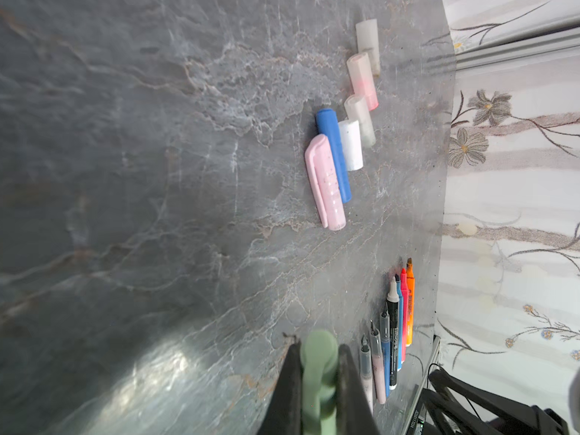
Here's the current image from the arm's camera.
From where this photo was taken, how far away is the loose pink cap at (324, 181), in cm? 14.7
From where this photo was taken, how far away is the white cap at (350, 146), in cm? 16.4
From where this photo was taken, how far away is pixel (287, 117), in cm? 13.2
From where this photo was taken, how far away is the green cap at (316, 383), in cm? 7.6
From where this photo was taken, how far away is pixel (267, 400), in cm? 14.1
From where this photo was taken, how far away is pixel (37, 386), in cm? 7.2
